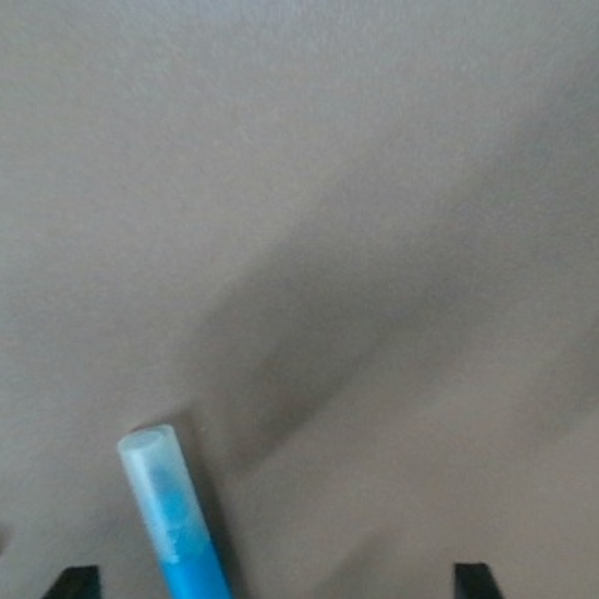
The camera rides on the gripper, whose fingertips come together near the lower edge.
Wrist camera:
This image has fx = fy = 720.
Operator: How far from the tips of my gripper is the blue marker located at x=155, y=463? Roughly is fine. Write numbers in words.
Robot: two inches
